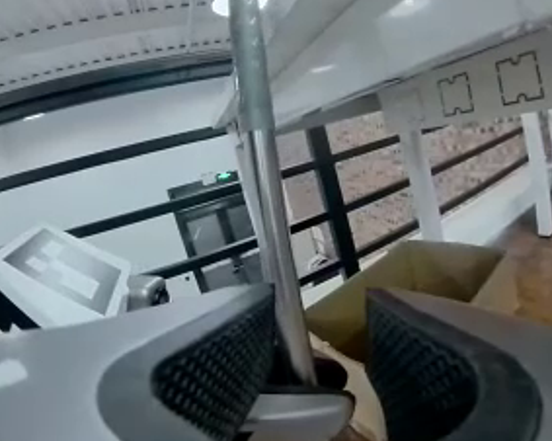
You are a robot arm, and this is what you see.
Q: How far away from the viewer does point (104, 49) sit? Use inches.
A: Its depth is about 160.7 inches.
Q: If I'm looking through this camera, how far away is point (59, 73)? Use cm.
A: 427.0 centimeters.
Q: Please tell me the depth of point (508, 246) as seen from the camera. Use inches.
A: Looks like 39.4 inches.
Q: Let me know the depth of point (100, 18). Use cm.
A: I'd say 320.4 centimeters.
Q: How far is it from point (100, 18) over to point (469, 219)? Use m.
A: Estimated: 4.710 meters.
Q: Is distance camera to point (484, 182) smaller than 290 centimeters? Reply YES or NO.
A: YES
